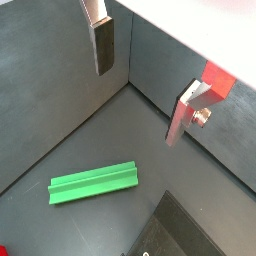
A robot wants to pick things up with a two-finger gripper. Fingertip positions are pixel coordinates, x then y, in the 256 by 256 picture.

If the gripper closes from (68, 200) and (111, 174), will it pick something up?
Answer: No

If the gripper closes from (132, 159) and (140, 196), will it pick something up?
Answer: No

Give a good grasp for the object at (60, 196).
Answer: [[94, 167], [96, 206]]

